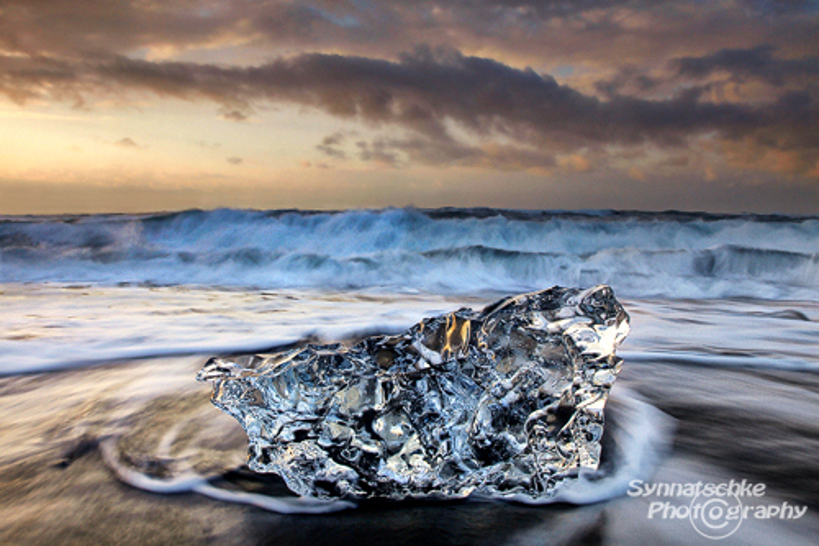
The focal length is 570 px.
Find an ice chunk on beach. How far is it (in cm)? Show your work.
Position in the image: (436, 400)
Edges: (246, 430), (616, 374)
Apparent span = √((616 − 246)² + (430 − 374)²) = 374 px
True span ≈ 62.0 cm
Depth = focal length × true span / apparent span = 570 × 62.0 / 374 = 94.5 cm
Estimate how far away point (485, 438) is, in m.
0.949
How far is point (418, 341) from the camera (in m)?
1.013
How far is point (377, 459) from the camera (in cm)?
93.5
